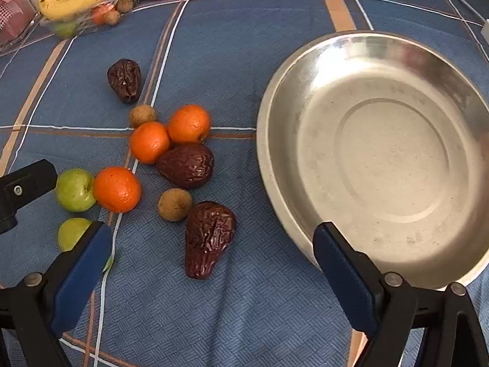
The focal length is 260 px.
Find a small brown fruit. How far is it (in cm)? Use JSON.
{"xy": [174, 204], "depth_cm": 18.8}
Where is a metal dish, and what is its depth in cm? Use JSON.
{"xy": [378, 140], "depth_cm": 18.9}
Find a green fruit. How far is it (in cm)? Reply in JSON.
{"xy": [73, 185], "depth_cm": 19.9}
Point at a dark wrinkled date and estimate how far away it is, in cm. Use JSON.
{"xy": [124, 76], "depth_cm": 26.2}
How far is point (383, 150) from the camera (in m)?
0.184
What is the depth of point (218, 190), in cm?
20.5
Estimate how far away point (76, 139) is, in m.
0.267
